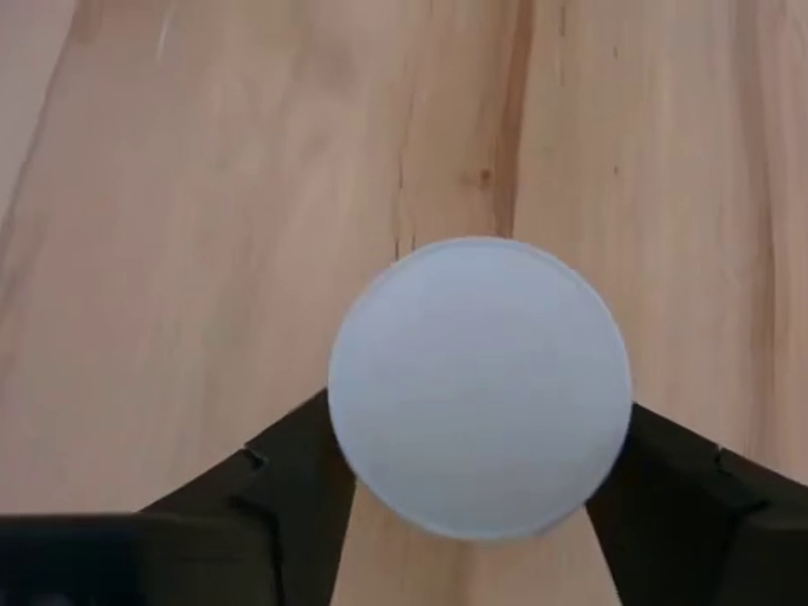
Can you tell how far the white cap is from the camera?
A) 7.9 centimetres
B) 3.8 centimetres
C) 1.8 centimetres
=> A) 7.9 centimetres
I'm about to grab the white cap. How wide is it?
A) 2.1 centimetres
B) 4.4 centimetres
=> B) 4.4 centimetres
